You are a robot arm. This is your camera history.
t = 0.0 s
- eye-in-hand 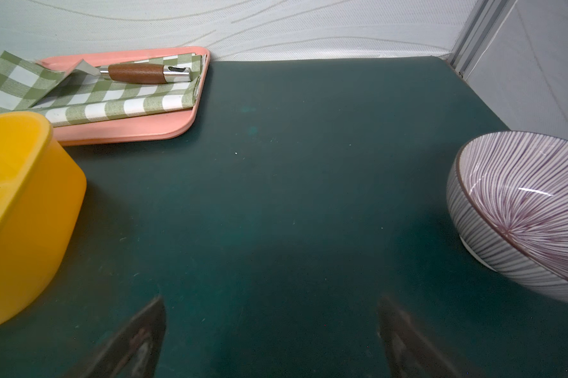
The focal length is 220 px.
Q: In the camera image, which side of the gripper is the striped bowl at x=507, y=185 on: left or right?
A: Right
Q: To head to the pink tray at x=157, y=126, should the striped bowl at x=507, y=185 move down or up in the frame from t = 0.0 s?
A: Up
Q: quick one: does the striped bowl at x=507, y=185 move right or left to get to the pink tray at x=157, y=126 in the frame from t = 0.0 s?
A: Left
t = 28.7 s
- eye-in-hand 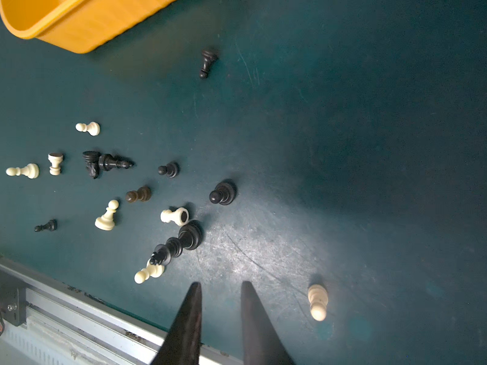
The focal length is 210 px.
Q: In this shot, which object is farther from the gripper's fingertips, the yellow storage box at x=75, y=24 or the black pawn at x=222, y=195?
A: The yellow storage box
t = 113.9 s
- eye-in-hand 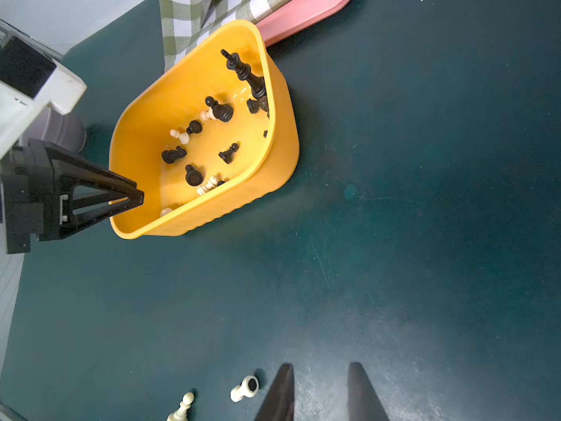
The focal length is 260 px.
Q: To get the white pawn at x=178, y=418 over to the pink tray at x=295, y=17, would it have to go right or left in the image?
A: Right
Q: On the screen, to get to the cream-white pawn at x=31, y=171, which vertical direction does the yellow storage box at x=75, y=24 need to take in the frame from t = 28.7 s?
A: Down
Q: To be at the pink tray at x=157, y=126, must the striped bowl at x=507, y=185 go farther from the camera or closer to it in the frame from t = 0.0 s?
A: Farther
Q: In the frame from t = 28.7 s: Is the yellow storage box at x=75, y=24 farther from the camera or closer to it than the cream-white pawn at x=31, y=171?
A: Closer
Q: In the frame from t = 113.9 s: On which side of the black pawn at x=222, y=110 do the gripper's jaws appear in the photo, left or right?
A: Right
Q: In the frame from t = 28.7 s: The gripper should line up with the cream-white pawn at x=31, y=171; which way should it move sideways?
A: Left
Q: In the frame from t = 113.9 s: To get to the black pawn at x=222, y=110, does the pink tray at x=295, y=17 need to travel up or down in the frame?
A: Down
